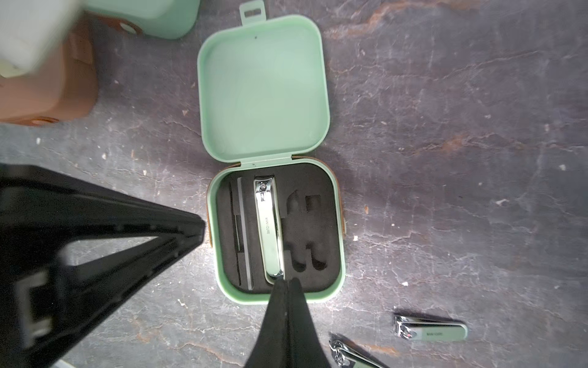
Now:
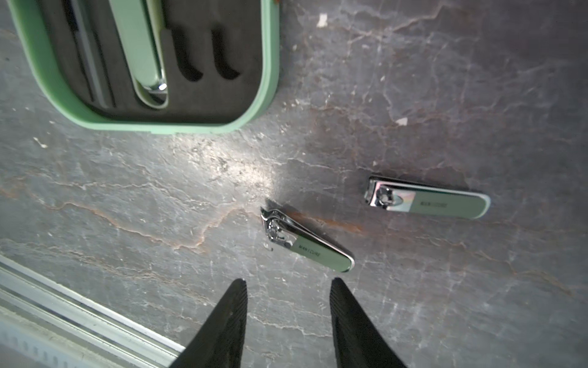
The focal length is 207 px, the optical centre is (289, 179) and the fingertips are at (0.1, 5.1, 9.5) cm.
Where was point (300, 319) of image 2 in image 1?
out of view
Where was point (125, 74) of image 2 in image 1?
[261, 270]
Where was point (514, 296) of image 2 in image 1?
out of view
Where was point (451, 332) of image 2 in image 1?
out of view
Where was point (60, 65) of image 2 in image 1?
[225, 268]
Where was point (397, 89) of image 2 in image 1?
[398, 268]
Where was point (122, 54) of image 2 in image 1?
[261, 261]
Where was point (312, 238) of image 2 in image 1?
[363, 360]
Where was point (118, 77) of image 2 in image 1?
[257, 272]
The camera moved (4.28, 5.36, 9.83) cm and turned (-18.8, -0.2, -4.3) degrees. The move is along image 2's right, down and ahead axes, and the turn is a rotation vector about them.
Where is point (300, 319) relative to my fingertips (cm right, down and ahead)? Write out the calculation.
Same point in image 1: out of view, so can't triangulate
Depth by eye ≈ 14.3 cm
Right of the camera ≈ 0.8 cm
Down from the camera ≈ 9.1 cm
Offset = (right, down, depth) - fingertips = (0.8, 9.1, 14.3) - (0.1, 5.1, 9.5) = (0.7, 4.0, 4.8) cm
Between the fingers? no
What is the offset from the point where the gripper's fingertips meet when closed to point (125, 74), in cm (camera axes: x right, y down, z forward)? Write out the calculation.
Same point in image 1: (261, 270)
Lens distortion: small
Corrected for the turn = (261, 270) rotated by (18.8, 0.2, 4.3) degrees = (260, 195)
Disparity in x = 260 - 125 = 135 px
Pixels from centre = 260 - 289 = -29 px
Depth = (focal length * move right - pixels from centre * move ahead) / disparity = (207 * 4.28 - (-29) * 9.83) / 135 = (885.96 - (-285.07)) / 135 = 1171.03 / 135 = 8.7 cm
Right of the camera ≈ -6.9 cm
Down from the camera ≈ -4.1 cm
Offset = (right, down, depth) - fingertips = (-6.9, -4.1, 8.7) - (0.1, 5.1, 9.5) = (-7.0, -9.2, -0.8) cm
Between the fingers? no
